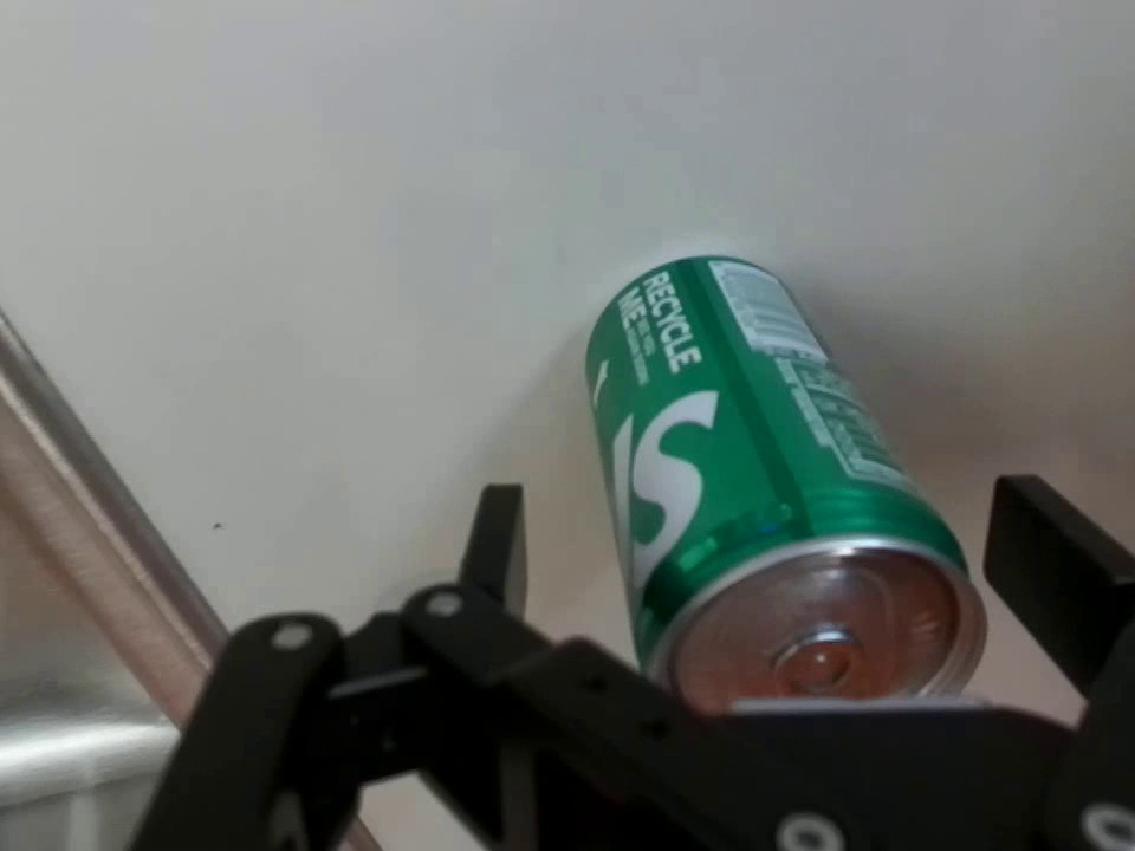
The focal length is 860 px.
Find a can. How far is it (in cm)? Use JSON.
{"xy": [804, 598], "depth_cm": 13.7}
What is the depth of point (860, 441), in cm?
15.4
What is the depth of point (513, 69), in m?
0.181
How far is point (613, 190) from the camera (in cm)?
19.9
